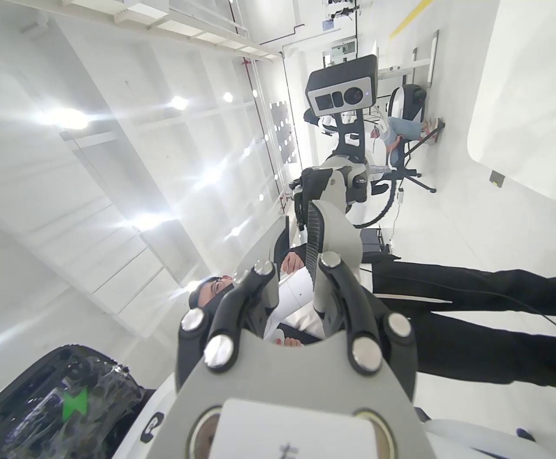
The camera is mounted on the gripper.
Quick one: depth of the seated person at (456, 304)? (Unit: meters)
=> Close to 0.67 m.
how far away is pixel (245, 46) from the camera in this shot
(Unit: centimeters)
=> About 568 cm from the camera.
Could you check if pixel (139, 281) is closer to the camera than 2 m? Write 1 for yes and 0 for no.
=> 0
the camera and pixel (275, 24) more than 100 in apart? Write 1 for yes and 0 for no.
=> 1
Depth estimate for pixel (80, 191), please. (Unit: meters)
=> About 3.69 m from the camera.
